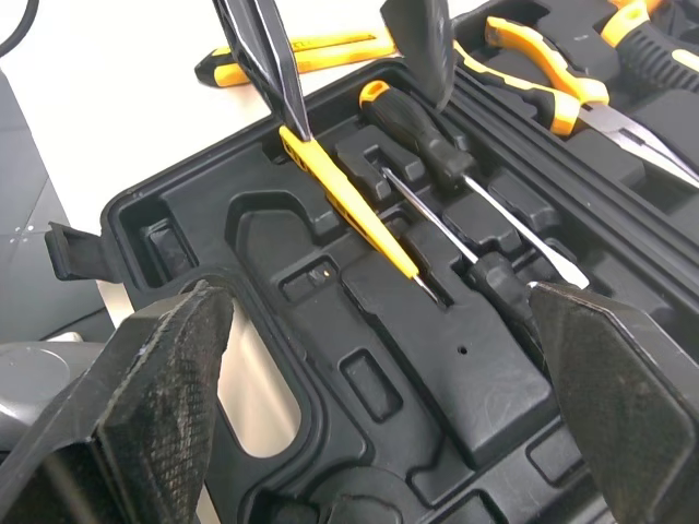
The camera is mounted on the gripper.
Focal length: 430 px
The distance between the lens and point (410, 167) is 21.4 centimeters.
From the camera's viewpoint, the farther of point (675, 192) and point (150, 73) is point (150, 73).
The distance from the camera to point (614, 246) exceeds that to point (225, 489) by 3.1 centimeters.
